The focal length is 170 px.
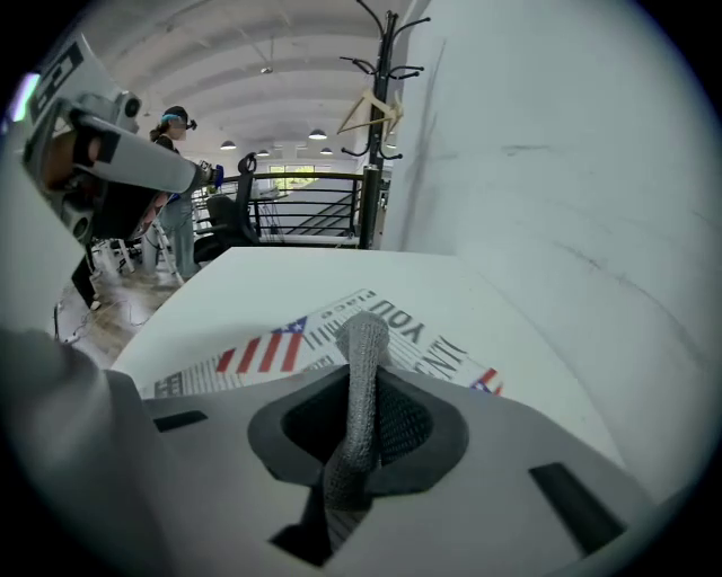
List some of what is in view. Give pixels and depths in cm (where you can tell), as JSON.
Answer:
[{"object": "book", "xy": [282, 345], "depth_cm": 12.8}, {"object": "person", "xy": [172, 131]}, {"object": "grey cloth", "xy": [364, 371], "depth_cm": 9.0}]

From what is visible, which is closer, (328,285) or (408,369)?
(408,369)

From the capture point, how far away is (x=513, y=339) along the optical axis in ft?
0.618

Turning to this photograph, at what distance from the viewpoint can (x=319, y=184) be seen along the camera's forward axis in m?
2.432

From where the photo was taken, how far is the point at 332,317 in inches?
6.38

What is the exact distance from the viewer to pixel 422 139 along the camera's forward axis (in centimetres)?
59.9

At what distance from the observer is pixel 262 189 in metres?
1.592

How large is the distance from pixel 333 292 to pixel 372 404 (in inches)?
7.16

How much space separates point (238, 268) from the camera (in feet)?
0.931

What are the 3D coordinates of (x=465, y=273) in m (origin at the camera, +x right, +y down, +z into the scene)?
(0.234, -0.026, 0.355)

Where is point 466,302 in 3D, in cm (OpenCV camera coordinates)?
(17.3, 3.0, 25.8)

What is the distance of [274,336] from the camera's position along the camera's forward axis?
0.135 metres

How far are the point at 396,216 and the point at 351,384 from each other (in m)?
1.002

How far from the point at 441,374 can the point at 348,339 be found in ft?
0.255

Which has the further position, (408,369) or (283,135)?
(283,135)

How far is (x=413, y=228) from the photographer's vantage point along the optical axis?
2.415 ft

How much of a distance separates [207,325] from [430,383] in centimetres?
24.1

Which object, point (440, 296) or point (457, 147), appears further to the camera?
point (457, 147)
